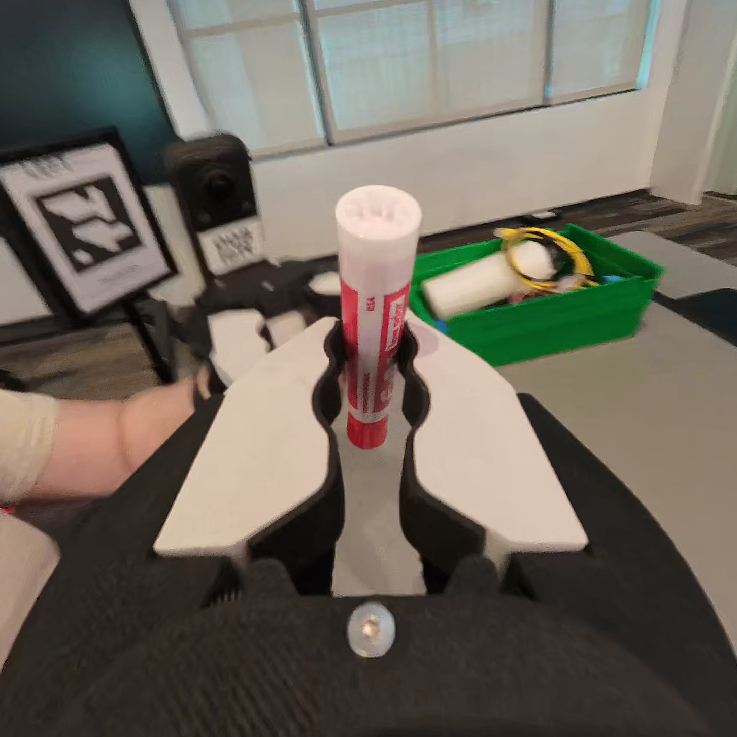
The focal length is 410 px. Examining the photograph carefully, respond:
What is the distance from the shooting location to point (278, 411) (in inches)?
3.57

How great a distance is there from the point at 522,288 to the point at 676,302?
234mm

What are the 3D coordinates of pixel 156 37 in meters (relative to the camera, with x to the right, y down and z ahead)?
(-1.158, -1.824, 2.159)

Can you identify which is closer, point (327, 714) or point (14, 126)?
point (327, 714)

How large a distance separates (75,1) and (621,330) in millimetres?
1483

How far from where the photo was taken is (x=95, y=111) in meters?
1.14

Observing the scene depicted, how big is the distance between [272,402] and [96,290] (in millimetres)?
884

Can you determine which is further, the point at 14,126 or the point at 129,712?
the point at 14,126

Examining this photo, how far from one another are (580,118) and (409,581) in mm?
3438

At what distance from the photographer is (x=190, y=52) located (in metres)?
2.27

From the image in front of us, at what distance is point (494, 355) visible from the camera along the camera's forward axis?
0.54 meters

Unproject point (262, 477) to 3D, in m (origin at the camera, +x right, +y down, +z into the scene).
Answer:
(-0.019, 0.019, 0.076)

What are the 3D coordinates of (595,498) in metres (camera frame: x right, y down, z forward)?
(0.039, 0.022, 0.071)

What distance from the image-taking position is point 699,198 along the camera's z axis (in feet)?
9.17

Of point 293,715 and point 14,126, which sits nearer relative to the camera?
point 293,715

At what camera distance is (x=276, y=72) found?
2.38 metres

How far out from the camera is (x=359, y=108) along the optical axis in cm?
255.8

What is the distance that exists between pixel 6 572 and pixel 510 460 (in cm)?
43.0

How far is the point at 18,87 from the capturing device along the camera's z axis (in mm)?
1086

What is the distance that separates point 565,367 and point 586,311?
7.7 centimetres

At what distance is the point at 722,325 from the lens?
1.801 ft
